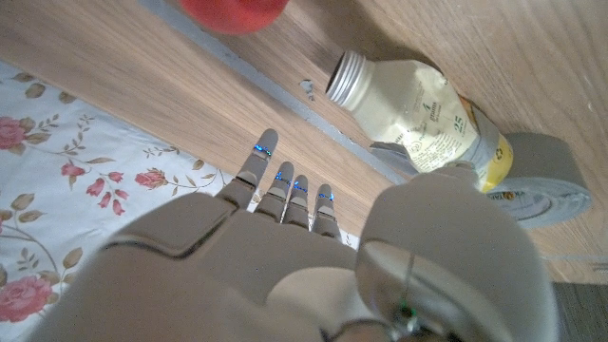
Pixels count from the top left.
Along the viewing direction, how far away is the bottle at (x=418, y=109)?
144 millimetres

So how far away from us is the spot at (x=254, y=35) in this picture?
184 millimetres

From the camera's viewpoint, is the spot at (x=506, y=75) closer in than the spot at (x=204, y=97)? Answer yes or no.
yes

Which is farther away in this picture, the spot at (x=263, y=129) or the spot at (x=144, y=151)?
the spot at (x=144, y=151)

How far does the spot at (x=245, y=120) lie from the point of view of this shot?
277 millimetres

